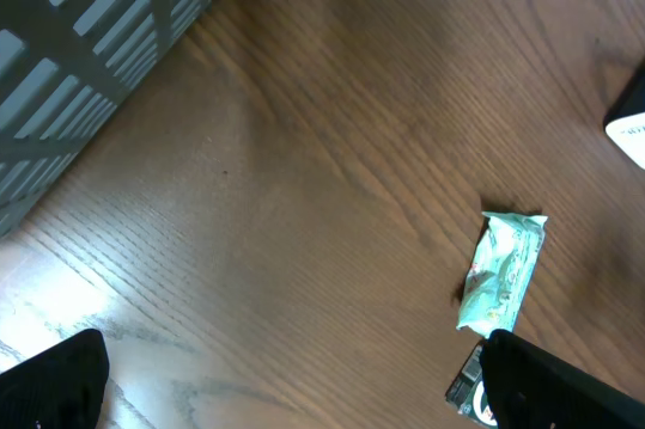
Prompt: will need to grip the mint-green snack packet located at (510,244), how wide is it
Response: 0.049 metres

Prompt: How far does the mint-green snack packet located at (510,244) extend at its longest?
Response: 0.111 metres

